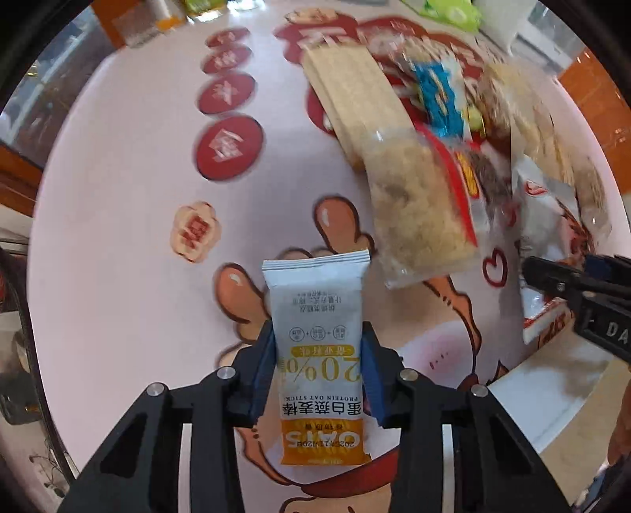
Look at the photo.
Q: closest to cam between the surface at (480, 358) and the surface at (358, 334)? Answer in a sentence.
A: Of the surface at (480, 358) and the surface at (358, 334), nearest the camera position is the surface at (358, 334).
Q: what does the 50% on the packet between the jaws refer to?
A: The packet says 20%, not 50%.
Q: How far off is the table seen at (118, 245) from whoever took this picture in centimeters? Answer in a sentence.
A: Looking through the camera, the table seen at (118, 245) is about 13.4 cm away.
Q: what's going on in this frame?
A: A black two-jaw gripper is around a white and yellow snack bar packet on a round table with a cartoon print, with more packaged snacks toward the far side.
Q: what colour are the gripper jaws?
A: They're black.
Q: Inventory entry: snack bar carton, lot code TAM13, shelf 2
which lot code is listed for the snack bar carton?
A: Lot code TAM13
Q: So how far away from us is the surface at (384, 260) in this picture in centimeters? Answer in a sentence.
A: From where the picture was taken, the surface at (384, 260) is about 12.3 cm away.
